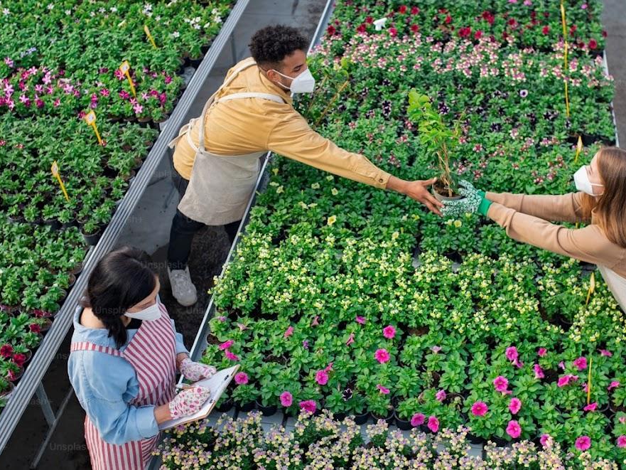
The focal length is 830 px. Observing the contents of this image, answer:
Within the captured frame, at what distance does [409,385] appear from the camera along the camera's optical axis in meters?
3.33

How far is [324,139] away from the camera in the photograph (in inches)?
145

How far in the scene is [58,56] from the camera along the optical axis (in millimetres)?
5482

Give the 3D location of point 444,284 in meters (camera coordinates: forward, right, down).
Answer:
(3.70, 0.59, 0.22)

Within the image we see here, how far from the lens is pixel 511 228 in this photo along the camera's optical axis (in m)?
3.46

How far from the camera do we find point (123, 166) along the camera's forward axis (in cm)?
467

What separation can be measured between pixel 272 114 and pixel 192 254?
1803mm

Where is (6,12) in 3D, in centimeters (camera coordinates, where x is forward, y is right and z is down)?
(591, -214, -155)

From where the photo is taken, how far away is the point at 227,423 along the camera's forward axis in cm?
324

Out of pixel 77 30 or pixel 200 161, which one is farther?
pixel 77 30

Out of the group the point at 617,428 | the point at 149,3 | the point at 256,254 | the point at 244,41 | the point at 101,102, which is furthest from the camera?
the point at 244,41

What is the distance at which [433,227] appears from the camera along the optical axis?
13.1 ft

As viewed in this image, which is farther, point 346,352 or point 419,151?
point 419,151

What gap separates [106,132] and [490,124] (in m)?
2.21

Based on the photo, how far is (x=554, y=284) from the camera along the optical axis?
3.64 metres

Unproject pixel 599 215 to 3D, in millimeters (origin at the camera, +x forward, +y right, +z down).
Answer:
(3265, 1137, -79)

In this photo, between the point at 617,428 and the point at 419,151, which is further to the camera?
the point at 419,151

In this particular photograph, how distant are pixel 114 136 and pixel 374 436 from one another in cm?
255

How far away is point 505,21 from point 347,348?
3.07m

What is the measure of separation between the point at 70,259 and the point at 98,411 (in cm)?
149

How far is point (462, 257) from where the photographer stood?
3846mm

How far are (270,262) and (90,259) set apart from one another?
3.30ft

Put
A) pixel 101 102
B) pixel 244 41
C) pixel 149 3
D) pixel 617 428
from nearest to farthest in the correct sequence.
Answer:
pixel 617 428 < pixel 101 102 < pixel 149 3 < pixel 244 41
